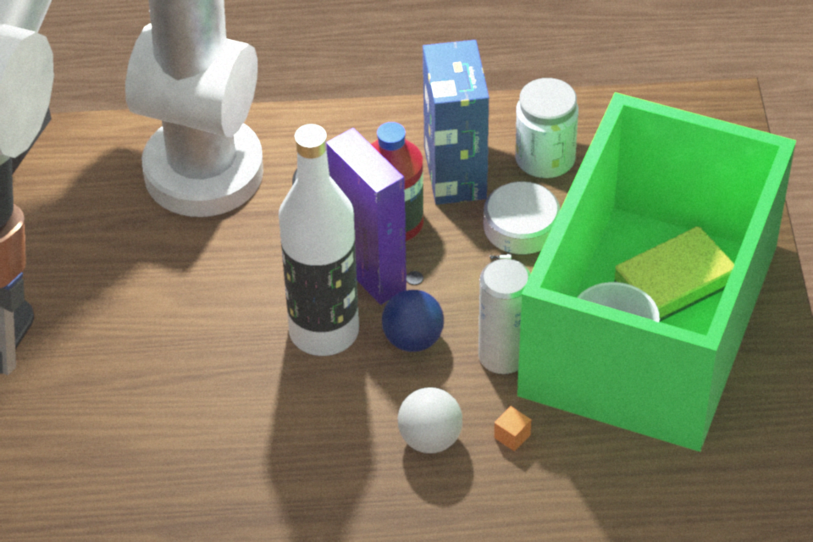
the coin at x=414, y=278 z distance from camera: 2.35 meters
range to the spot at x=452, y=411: 2.17 meters
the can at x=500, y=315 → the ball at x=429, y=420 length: 0.13 meters
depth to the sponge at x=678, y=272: 2.31 meters
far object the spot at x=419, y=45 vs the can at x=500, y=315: the spot at x=419, y=45
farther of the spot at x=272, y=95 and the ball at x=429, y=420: the spot at x=272, y=95
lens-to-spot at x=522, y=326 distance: 2.16 meters
